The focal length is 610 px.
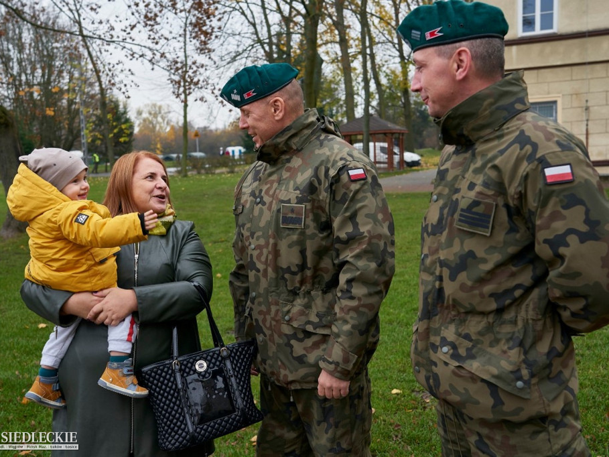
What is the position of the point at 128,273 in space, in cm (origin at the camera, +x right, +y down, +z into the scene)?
(-90, 23, 308)

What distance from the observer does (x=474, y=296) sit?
224 centimetres

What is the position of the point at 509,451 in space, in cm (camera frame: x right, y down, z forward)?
(76, 83, 226)

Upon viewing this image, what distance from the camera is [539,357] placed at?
2167 mm

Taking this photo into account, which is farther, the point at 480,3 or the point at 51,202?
the point at 51,202

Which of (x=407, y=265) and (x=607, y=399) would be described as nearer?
(x=607, y=399)

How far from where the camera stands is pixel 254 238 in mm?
3078

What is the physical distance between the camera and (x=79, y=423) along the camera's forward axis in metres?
2.93

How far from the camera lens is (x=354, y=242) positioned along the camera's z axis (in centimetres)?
272

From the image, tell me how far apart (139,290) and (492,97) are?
1810mm

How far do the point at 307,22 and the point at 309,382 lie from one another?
583 inches

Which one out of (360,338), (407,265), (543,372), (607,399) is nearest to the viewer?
(543,372)

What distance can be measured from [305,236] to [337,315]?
0.41 m

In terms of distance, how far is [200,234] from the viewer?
43.8 feet

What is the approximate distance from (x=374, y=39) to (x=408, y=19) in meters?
29.7

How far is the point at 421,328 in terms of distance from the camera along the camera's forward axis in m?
2.47

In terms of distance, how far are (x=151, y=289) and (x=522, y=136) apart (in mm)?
1804

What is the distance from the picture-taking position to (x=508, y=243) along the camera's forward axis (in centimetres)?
219

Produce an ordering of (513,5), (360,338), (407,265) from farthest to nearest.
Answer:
(513,5) → (407,265) → (360,338)

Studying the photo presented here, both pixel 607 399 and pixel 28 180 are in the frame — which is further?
pixel 607 399

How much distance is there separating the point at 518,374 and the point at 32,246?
7.37 ft

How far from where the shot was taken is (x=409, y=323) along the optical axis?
6.69 metres

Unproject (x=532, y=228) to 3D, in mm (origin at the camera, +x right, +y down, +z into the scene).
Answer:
(797, -1, 2133)
